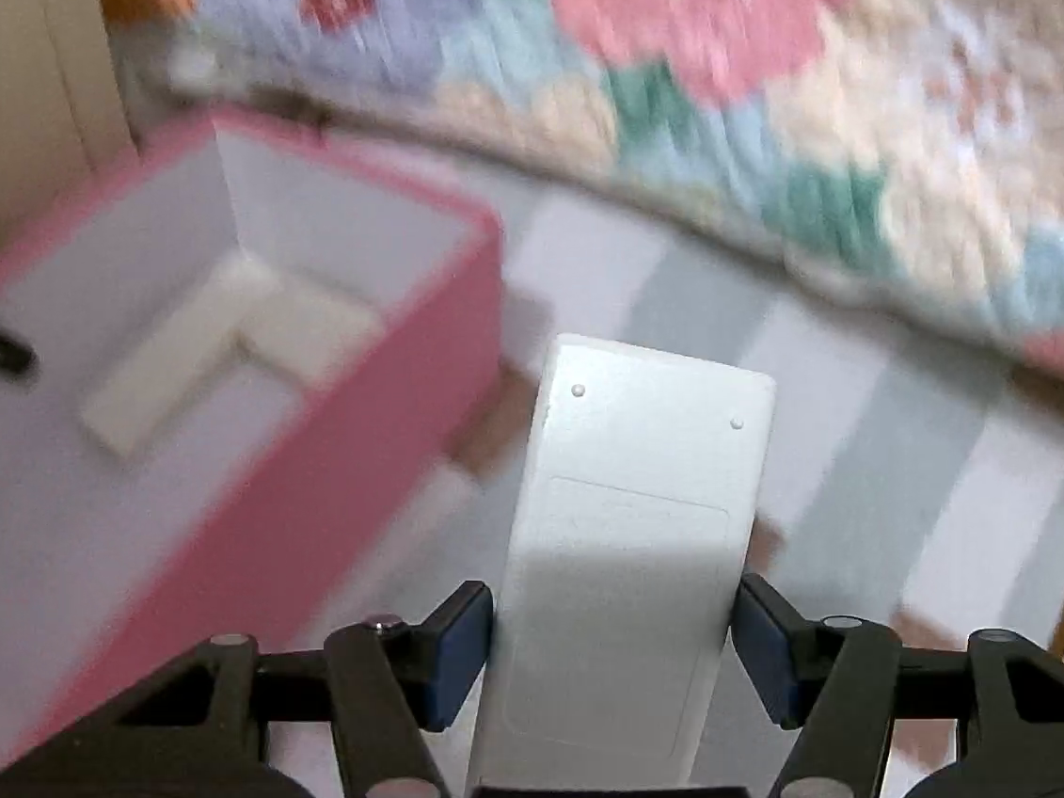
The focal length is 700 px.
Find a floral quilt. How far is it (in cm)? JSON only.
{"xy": [1022, 60], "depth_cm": 18.7}
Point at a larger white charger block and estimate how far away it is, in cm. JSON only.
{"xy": [645, 447], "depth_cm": 12.7}
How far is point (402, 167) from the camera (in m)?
0.380
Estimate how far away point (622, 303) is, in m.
0.366
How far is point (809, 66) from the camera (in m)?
0.255
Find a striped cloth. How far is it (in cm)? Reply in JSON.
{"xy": [933, 486], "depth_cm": 33.7}
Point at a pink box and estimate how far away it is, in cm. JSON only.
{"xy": [34, 570], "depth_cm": 25.1}
